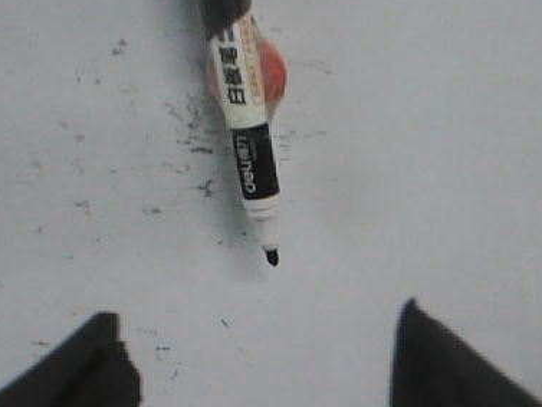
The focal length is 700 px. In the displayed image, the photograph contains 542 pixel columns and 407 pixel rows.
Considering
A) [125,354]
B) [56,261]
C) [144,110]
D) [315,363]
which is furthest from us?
[315,363]

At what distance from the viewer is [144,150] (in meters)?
0.282

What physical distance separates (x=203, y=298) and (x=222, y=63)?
0.355ft

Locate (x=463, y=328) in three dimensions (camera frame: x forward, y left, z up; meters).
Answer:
(0.315, -0.086, -0.056)

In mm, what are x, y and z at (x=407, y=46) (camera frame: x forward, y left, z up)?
(271, -52, 60)

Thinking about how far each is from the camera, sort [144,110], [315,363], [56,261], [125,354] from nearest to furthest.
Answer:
[125,354] < [144,110] < [56,261] < [315,363]

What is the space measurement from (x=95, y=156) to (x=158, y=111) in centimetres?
3.2

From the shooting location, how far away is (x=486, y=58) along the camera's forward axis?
27.3cm

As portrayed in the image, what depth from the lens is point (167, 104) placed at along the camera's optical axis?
276mm

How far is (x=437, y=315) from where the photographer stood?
0.312m

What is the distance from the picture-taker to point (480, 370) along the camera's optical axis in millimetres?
97

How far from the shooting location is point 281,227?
29.5 centimetres

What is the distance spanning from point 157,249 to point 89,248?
0.092 feet

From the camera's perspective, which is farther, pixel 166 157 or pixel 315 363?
pixel 315 363

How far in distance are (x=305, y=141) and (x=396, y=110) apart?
38mm

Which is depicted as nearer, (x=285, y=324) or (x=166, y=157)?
(x=166, y=157)

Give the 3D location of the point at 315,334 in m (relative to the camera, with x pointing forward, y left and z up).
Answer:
(0.313, -0.020, -0.058)

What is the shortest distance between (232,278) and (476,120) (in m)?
0.120

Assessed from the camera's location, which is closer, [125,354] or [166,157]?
[125,354]

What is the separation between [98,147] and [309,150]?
0.085 meters

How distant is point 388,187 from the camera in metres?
0.291

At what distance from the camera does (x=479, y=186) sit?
292mm

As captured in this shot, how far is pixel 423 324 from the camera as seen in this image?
0.368 ft
